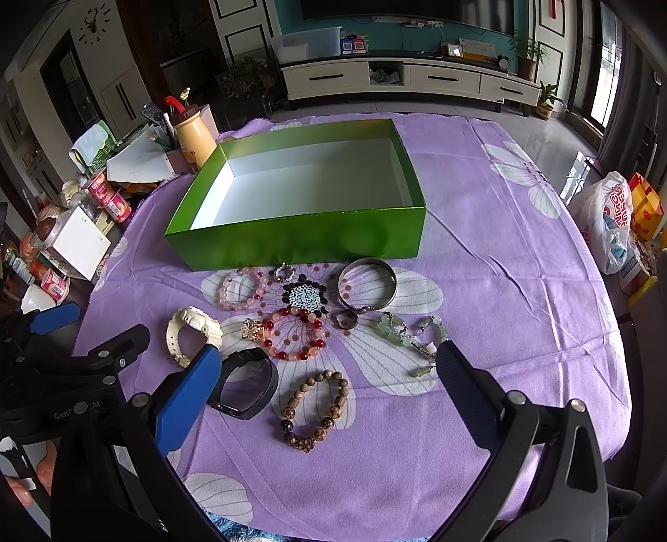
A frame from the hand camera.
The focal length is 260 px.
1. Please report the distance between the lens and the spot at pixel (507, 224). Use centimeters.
27.5 centimetres
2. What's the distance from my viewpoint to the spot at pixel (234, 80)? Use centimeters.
143.7 centimetres
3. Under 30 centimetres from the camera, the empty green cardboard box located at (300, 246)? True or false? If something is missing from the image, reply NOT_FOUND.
True
